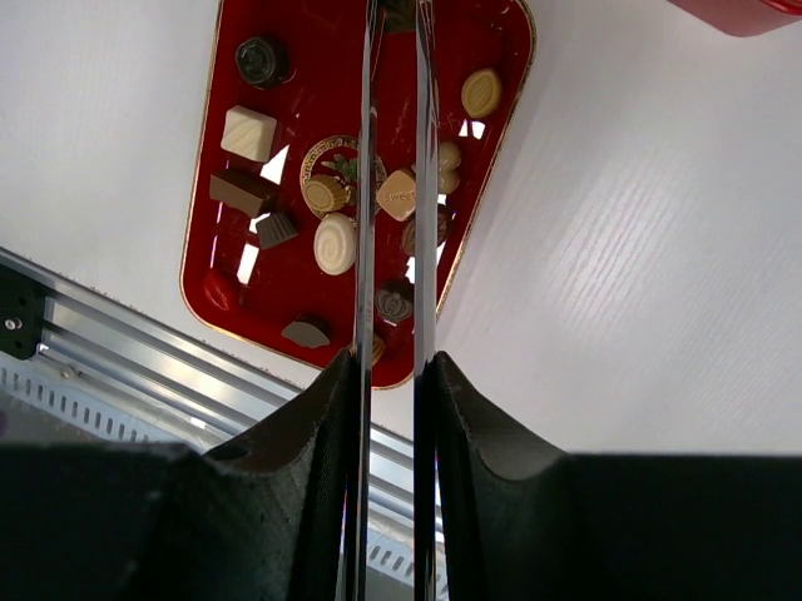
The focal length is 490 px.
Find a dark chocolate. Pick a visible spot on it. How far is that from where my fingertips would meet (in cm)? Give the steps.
Where the fingertips would meet: pixel (393, 359), depth ≈ 14.9 cm
Dark chocolate: pixel (246, 193), depth ≈ 28.9 cm
Ahead = object depth - fingertip depth = 28.9 - 14.9 = 14.0 cm
Right of the fingertips ≈ -9.0 cm
Down from the fingertips ≈ -8.1 cm
Straight-line distance = sqrt(ahead^2 + right^2 + down^2) = sqrt(14.0^2 + (-9.0)^2 + (-8.1)^2) = 18.5 cm
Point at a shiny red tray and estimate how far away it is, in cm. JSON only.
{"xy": [480, 34], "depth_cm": 25.3}
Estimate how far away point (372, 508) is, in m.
0.382
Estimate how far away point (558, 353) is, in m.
0.312
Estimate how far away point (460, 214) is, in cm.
28.3
